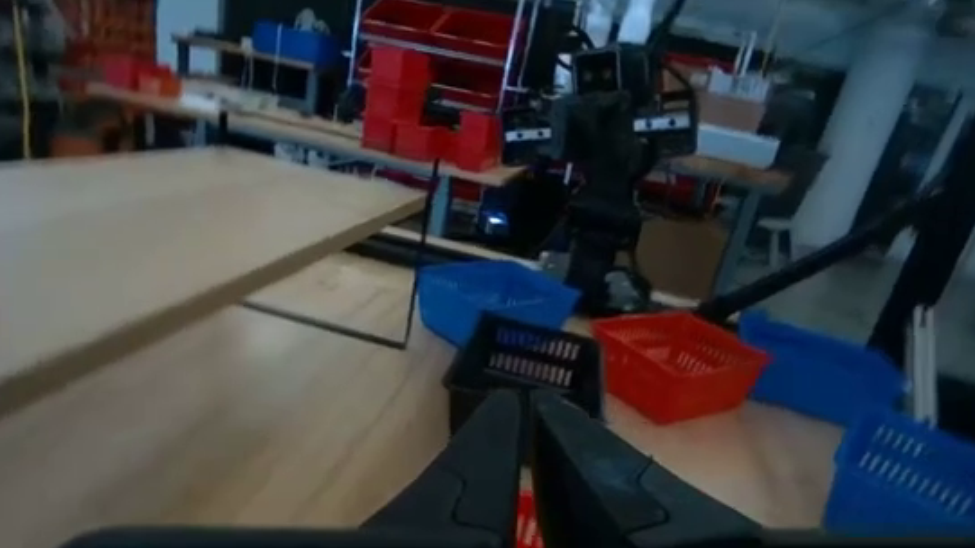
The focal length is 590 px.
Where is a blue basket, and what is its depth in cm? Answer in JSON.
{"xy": [536, 305], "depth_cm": 57.8}
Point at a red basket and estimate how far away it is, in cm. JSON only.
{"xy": [680, 384], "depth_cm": 49.1}
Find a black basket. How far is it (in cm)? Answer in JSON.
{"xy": [523, 357], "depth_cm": 52.7}
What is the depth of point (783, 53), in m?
3.933
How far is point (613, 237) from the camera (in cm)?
71.9
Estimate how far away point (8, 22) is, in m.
3.183
